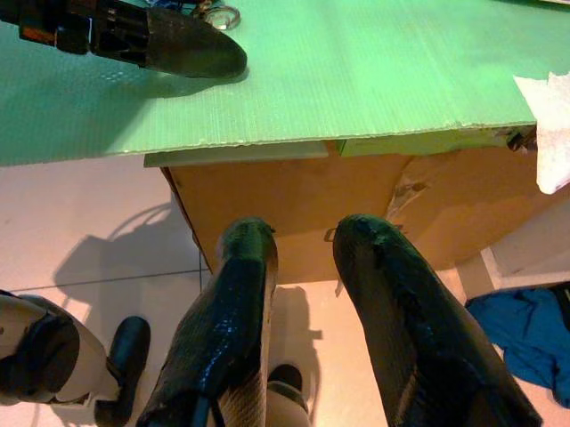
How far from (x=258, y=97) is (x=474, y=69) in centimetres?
13.7

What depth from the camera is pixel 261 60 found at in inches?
8.28

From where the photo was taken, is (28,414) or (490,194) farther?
(28,414)

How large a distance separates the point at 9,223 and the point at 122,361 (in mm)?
415

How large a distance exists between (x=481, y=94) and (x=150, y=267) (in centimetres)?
67.6

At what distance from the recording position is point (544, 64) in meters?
0.23

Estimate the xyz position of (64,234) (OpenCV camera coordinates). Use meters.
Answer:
(-0.470, 0.049, 0.754)

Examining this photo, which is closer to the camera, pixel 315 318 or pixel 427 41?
pixel 427 41

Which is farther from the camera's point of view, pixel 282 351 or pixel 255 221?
pixel 282 351

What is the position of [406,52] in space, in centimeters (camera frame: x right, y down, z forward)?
(7.7, -10.0, 22.1)

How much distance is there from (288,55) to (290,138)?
63mm

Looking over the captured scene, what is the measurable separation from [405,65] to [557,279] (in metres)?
0.67

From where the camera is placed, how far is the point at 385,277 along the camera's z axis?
7.1cm

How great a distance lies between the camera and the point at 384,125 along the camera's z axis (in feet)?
0.63

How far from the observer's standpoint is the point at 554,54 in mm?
230

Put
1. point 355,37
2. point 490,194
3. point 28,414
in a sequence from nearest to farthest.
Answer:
point 355,37 < point 490,194 < point 28,414

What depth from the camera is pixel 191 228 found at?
1.386ft

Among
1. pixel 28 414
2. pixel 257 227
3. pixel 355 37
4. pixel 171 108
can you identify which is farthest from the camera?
pixel 28 414

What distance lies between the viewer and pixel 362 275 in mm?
84

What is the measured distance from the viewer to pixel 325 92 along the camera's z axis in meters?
0.20

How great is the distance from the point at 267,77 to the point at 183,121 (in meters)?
0.06

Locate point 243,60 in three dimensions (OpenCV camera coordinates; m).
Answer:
(-0.022, -0.084, 0.195)

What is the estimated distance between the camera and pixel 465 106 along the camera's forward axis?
20.3 cm
